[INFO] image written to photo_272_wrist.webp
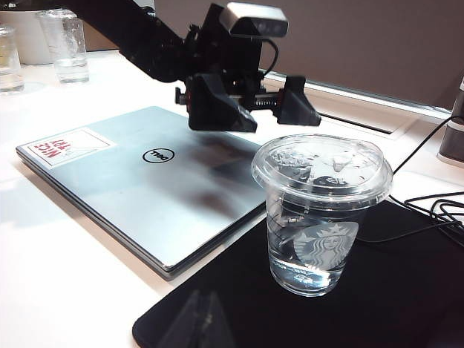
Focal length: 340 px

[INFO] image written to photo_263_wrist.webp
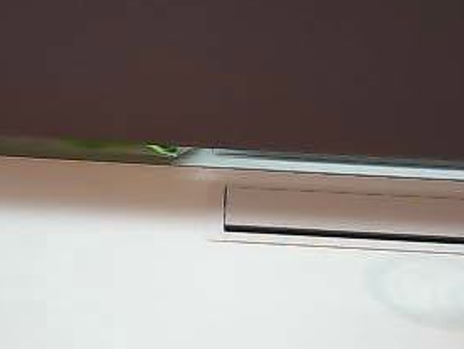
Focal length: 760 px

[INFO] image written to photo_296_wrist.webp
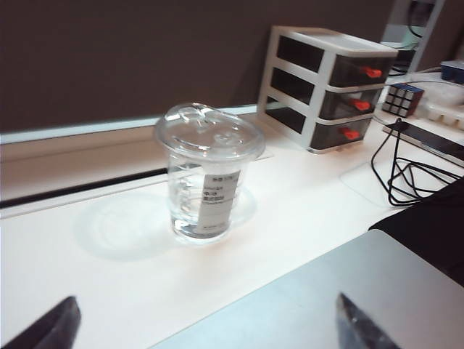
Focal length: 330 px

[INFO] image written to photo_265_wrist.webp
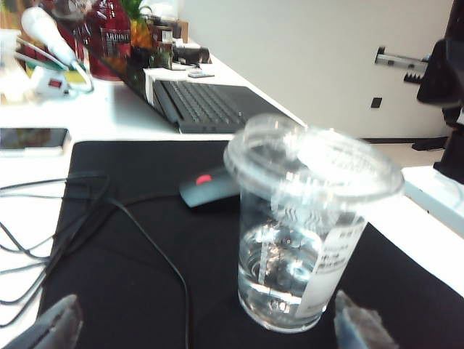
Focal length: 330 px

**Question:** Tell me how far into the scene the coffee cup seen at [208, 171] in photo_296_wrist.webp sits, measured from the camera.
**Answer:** Around 26.3 cm.

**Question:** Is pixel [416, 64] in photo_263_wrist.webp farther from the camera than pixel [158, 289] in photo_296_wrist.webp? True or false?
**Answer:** True.

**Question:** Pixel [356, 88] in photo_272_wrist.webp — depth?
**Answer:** Around 68.8 cm.

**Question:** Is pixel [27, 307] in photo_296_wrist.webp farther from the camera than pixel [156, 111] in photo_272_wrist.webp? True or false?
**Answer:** False.

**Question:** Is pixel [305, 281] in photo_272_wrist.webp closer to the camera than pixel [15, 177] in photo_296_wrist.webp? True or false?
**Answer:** True.

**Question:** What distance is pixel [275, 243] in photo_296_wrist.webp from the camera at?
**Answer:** Around 33.0 cm.

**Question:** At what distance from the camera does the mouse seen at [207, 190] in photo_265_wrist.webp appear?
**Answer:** Around 31.1 cm.

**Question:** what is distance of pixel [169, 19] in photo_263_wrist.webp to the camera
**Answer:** Around 64.1 cm.

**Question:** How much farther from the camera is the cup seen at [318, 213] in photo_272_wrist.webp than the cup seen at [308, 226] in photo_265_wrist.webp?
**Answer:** 5.9 cm.

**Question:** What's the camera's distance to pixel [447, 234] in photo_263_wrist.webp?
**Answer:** Around 59.0 cm.

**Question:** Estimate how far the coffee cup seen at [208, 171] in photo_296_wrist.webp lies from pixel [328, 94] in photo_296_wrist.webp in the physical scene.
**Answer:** Around 28.7 cm.

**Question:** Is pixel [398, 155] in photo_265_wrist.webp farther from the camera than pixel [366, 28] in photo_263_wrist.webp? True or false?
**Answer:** True.

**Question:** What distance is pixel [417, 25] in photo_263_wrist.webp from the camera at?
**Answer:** Around 64.2 cm.

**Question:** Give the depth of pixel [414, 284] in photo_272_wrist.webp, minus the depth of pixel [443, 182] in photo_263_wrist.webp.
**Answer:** -42.4 cm.

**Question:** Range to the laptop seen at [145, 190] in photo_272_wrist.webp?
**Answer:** Around 36.6 cm.

